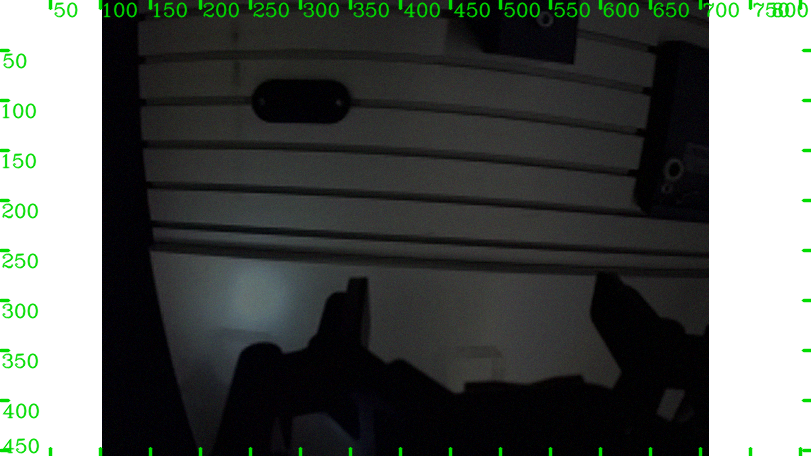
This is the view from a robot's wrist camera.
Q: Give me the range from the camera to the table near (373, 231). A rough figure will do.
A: 53 centimeters
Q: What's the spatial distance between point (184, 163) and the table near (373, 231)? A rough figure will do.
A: 23 centimeters
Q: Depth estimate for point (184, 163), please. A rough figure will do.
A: 49 centimeters
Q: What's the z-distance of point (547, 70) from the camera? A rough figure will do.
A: 47 centimeters
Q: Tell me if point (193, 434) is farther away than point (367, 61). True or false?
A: true
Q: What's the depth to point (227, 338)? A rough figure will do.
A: 57 centimeters
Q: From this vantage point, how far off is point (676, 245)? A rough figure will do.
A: 54 centimeters
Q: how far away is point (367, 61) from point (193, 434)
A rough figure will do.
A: 61 centimeters
